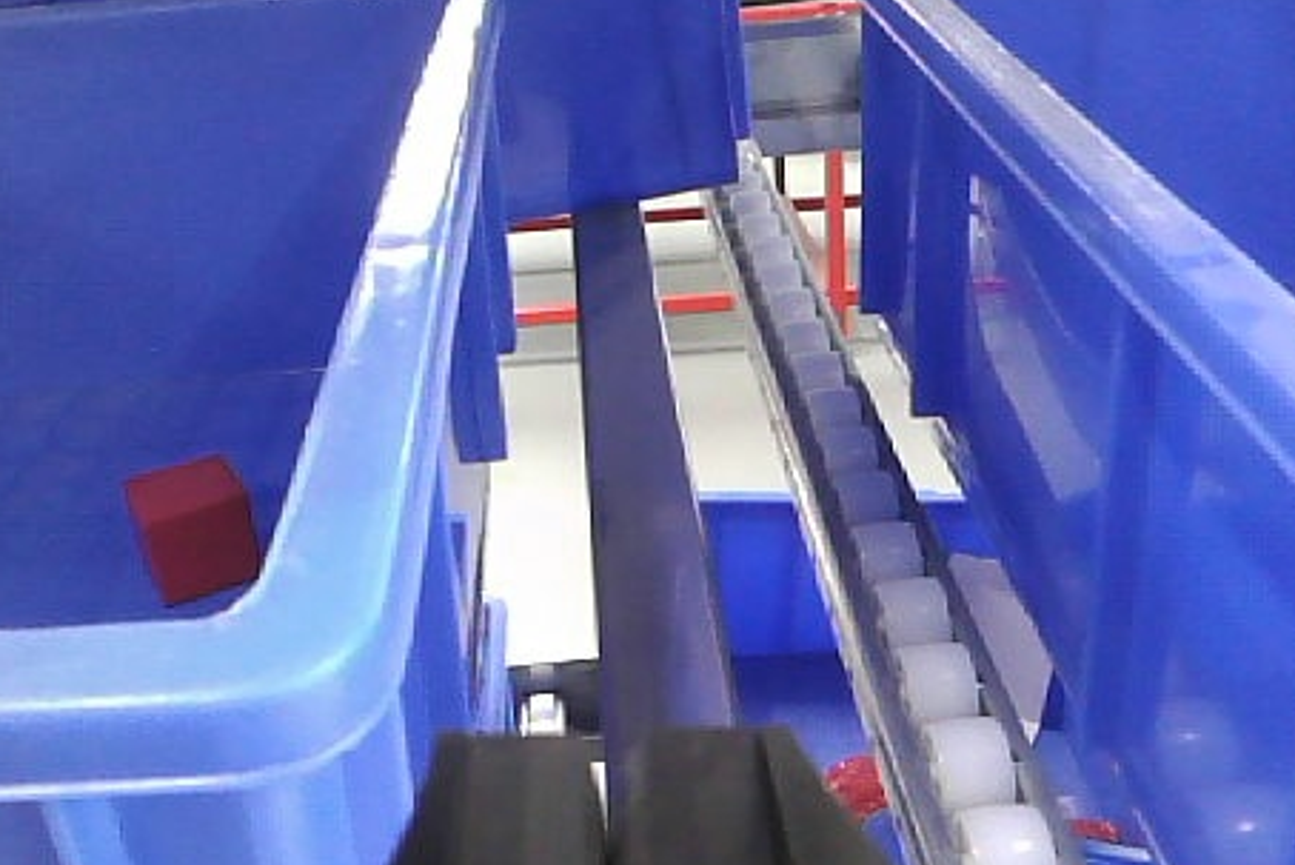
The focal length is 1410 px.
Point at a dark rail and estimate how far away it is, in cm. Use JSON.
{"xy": [648, 492], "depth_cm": 49.6}
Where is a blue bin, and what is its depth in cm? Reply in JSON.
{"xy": [352, 635], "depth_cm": 17.8}
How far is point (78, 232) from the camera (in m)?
0.62
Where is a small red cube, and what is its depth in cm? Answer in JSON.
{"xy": [192, 526], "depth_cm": 48.6}
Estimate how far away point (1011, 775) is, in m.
0.40
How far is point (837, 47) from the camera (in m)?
0.96
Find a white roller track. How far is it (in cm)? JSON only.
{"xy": [894, 635], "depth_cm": 46.2}
